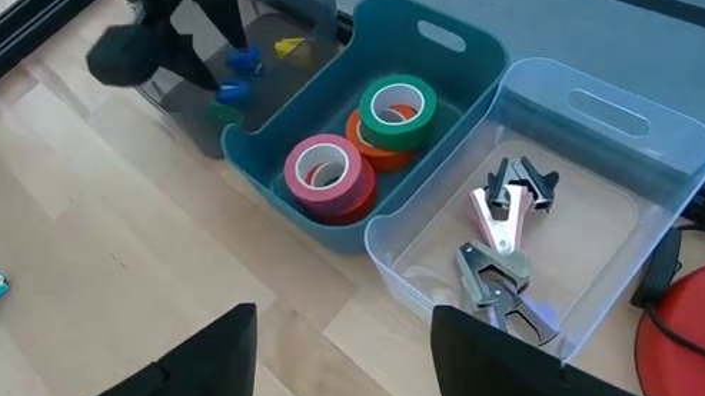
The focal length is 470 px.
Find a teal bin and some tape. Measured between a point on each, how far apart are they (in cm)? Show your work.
Teal bin: at (411, 40), depth ≈ 40.3 cm
Tape: at (391, 133), depth ≈ 36.7 cm
Offset in the image plane ≈ 9.3 cm
Depth offset = 40.3 - 36.7 = 3.6 cm
Total distance = sqrt(offset in the image plane^2 + depth offset^2) = sqrt(9.3^2 + 3.6^2) = 10.0 cm
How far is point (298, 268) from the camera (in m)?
0.387
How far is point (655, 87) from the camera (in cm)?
125.9
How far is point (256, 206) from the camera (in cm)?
42.0
